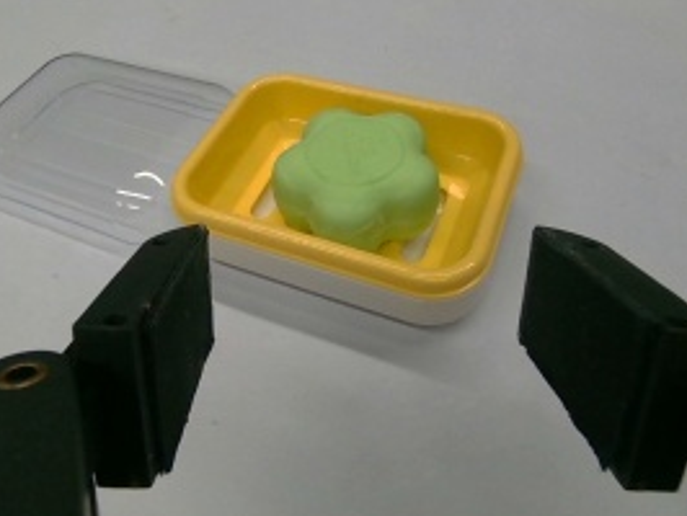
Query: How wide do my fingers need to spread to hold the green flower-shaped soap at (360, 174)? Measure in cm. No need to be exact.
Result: 6 centimeters
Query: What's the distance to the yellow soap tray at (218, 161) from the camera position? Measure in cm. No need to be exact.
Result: 25 centimeters
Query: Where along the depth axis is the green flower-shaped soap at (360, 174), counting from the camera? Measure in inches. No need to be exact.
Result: 8 inches
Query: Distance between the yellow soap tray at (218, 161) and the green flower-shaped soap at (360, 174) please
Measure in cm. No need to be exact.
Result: 7 centimeters
